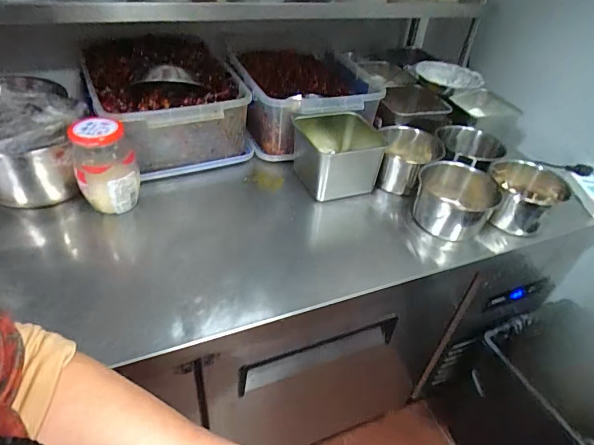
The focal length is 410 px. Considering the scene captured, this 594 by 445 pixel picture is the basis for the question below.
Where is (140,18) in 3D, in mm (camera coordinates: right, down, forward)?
(-280, -366, 725)

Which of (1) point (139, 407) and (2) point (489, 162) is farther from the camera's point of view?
(2) point (489, 162)

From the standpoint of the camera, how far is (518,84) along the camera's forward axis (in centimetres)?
100.2

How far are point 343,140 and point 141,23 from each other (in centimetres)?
44.7

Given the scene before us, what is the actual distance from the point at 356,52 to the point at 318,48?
141mm

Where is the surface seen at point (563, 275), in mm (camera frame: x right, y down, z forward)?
(659, 131, 1003)

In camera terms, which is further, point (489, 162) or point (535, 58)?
point (535, 58)

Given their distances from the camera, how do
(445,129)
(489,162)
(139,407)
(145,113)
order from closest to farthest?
(139,407) → (145,113) → (489,162) → (445,129)

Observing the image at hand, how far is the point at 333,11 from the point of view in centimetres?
81.9

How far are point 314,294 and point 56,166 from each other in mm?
491

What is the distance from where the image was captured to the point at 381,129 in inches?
34.45

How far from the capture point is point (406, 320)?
0.777m

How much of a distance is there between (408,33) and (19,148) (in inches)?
37.21

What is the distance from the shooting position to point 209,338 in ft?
1.844

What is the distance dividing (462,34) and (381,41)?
19.9 cm

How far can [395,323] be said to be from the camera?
766 millimetres

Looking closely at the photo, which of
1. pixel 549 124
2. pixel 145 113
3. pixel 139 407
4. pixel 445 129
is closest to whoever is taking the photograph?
pixel 139 407

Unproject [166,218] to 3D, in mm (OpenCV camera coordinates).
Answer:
(-245, -7, 760)

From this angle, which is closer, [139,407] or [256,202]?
[139,407]

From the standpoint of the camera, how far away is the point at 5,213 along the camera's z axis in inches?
27.85

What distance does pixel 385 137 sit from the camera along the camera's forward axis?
2.848 feet

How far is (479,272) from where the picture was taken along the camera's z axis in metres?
0.778

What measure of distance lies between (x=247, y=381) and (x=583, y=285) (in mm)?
847
